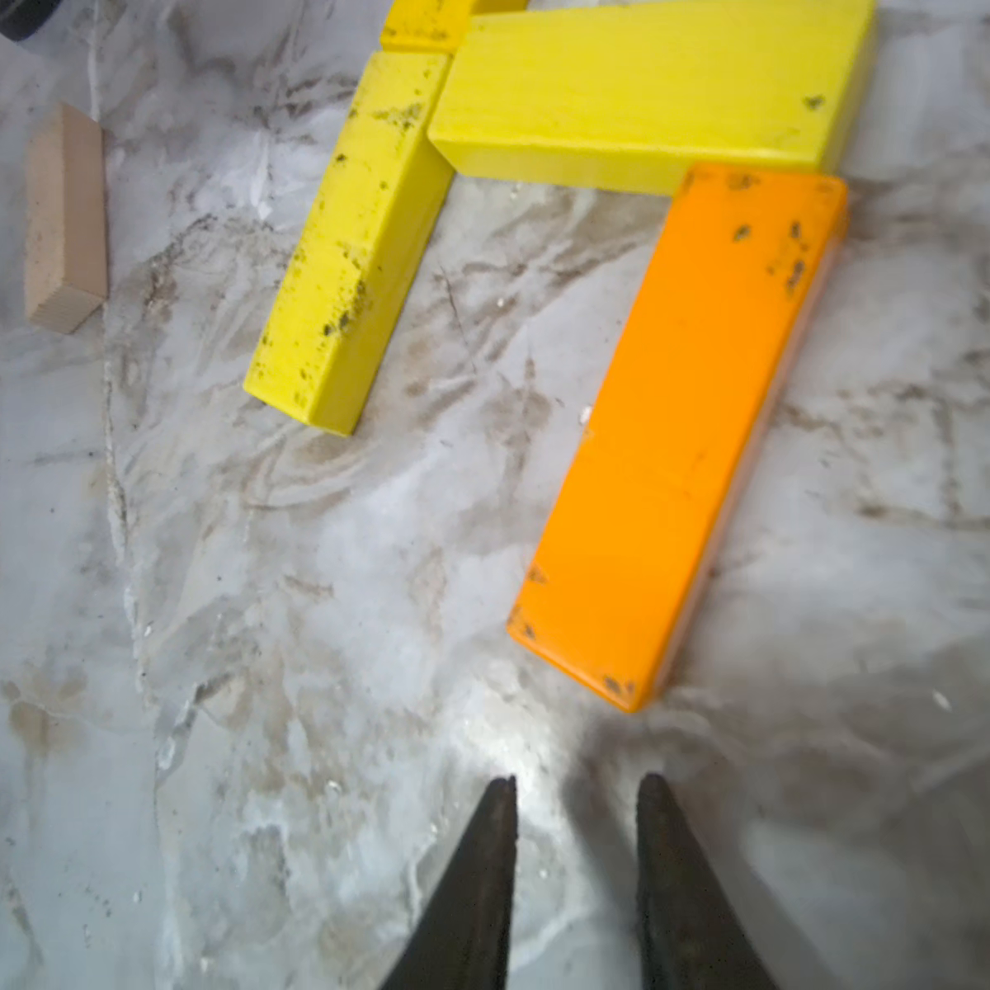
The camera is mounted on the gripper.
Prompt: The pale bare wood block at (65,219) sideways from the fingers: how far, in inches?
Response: 7.8 in to the left.

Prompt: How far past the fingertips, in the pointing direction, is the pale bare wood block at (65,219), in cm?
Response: About 16.9 cm.

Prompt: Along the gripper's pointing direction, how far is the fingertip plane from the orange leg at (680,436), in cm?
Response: About 2.4 cm.

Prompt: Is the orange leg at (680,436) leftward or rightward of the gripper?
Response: Right.

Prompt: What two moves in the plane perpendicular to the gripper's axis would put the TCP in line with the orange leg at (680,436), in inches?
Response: 0.6 in to the right, then 2.1 in up.

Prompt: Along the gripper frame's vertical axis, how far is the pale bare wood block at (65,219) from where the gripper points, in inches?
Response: 3.2 in up.

